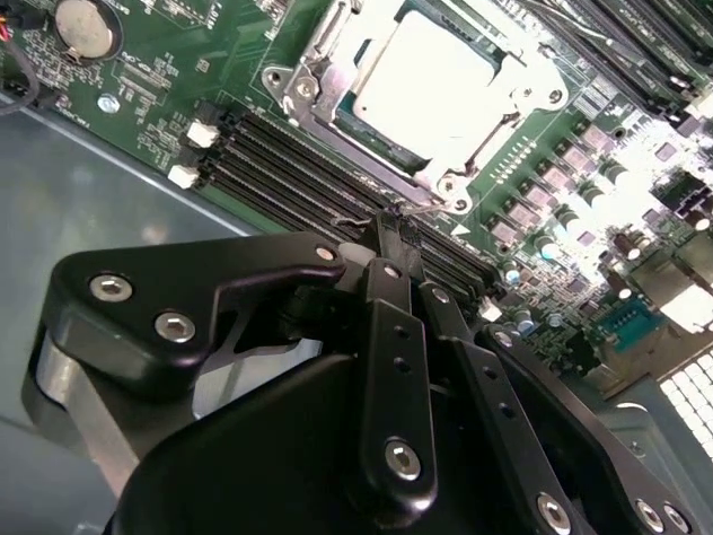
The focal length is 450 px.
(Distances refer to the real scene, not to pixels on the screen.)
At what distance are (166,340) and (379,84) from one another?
0.429ft

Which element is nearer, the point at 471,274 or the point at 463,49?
the point at 463,49

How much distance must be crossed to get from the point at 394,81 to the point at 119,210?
0.12 meters

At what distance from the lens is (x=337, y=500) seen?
62mm

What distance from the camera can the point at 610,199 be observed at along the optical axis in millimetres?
188

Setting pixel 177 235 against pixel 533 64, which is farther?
pixel 177 235

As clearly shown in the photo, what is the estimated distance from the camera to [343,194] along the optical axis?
19.7 cm

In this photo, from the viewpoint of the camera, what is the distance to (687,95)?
0.516 feet

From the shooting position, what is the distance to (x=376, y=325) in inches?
3.58

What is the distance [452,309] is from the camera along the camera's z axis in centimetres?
12.1

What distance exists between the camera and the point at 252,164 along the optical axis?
19.2 cm

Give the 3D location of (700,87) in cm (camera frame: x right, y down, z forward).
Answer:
(12.2, -6.4, 15.6)

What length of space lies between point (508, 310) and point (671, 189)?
3.52 inches

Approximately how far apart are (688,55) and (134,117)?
0.701 feet

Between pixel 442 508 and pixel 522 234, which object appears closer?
pixel 442 508

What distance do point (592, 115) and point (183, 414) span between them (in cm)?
18.1

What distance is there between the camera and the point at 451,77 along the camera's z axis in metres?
0.16

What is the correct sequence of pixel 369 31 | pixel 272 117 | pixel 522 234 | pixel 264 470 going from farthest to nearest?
1. pixel 522 234
2. pixel 272 117
3. pixel 369 31
4. pixel 264 470

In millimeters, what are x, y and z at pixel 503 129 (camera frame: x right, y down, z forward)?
(58, -54, 174)

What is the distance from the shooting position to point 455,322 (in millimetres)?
115

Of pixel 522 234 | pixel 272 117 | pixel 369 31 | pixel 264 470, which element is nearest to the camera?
pixel 264 470

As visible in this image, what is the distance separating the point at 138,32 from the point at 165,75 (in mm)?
17

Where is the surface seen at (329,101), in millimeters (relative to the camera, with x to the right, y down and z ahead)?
(-10, -64, 170)
